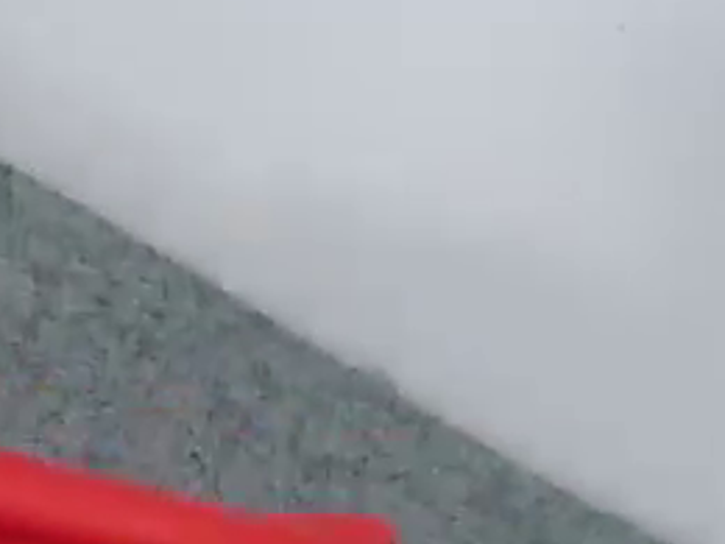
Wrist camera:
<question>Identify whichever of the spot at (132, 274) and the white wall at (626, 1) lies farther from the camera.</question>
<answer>spot at (132, 274)</answer>
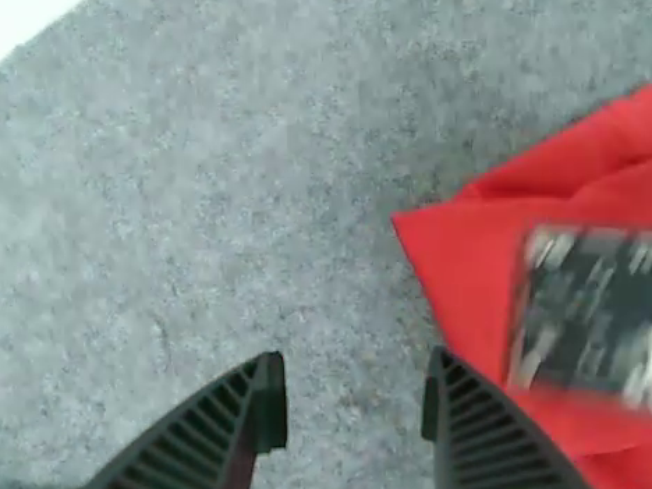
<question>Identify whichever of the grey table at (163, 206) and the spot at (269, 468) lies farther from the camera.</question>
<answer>grey table at (163, 206)</answer>
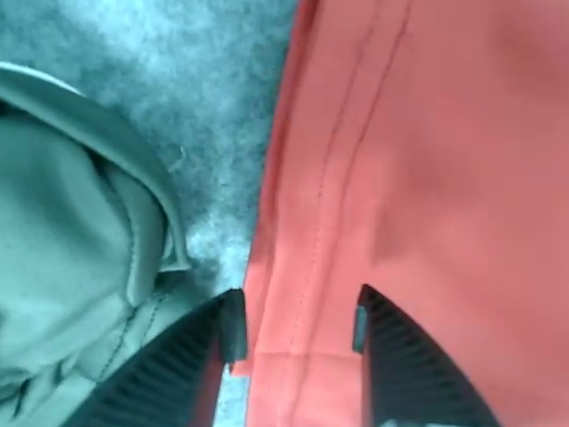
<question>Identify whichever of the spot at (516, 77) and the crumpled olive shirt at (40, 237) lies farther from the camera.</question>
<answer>spot at (516, 77)</answer>
